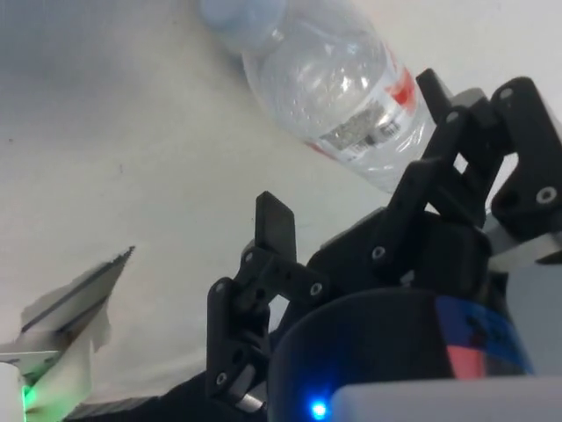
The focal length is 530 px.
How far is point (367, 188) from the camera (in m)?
0.488
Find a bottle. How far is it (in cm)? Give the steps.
Pixel: (328, 75)
Endpoints: (271, 115), (376, 34)
Span in the image = sqrt((376 - 271)**2 + (115 - 34)**2) = 133 px
True span ~ 5.9 cm
Depth = focal length * true span / span in the image = 530 * 5.9 / 133 = 23.5 cm
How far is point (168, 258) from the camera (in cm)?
46.5
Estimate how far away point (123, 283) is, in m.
0.474
